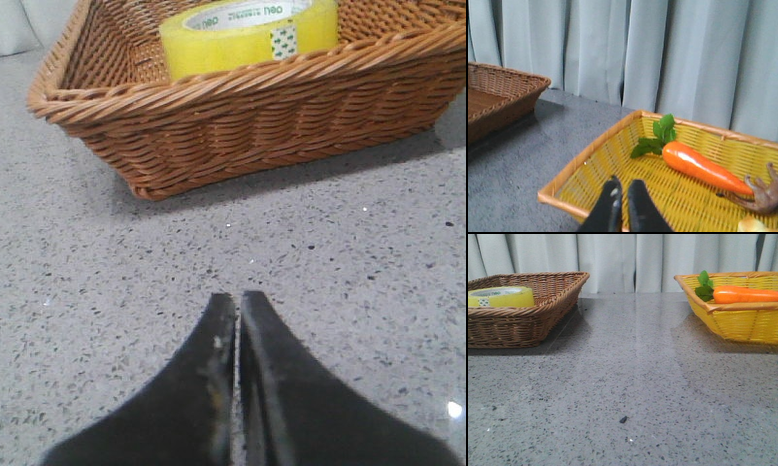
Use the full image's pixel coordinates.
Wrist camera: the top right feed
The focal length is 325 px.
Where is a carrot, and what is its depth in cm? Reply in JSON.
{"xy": [698, 168], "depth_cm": 46.9}
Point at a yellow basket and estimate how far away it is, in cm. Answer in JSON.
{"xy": [651, 173], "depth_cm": 49.8}
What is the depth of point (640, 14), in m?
0.659
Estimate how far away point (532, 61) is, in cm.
80.9
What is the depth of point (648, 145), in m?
0.527
